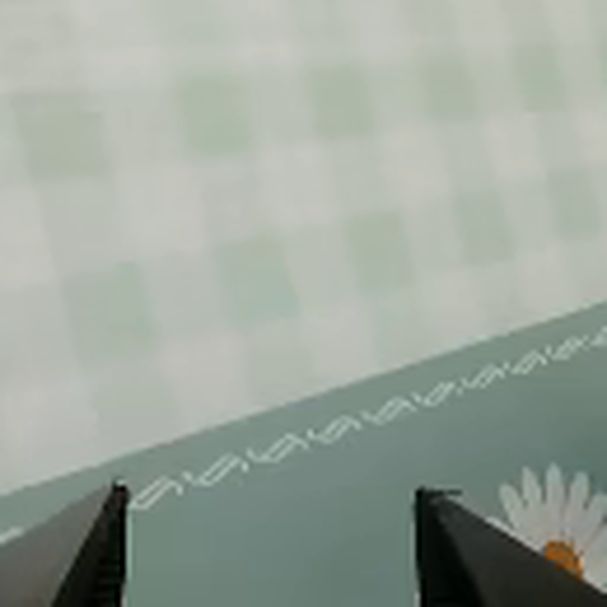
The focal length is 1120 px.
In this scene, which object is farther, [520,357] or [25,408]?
[520,357]

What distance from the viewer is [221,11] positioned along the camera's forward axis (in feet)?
1.780

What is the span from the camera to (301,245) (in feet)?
1.786

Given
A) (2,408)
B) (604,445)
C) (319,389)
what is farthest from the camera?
(604,445)

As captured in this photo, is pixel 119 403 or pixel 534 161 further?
pixel 534 161

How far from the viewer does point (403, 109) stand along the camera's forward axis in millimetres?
601

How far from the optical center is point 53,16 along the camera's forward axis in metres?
0.489

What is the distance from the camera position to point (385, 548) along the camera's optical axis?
538 millimetres

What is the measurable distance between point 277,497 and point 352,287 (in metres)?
0.114

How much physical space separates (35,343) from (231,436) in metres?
0.099

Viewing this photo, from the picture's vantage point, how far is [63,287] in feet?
1.536

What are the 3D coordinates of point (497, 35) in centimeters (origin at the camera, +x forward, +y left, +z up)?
(65.4, -11.1, 15.4)

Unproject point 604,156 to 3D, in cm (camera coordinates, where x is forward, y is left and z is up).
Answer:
(69.1, -18.3, 9.0)

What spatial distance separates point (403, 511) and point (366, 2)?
0.266 m

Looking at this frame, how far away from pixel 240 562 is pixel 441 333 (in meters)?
0.169

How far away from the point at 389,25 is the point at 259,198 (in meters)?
0.138

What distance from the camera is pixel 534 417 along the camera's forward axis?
614mm

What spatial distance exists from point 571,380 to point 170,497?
266 millimetres

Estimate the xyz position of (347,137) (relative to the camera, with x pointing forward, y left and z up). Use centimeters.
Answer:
(57.4, -2.2, 8.4)

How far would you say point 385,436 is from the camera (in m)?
0.552

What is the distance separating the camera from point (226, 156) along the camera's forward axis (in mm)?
528

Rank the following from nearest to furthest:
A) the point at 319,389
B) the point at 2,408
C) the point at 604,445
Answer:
the point at 2,408 < the point at 319,389 < the point at 604,445
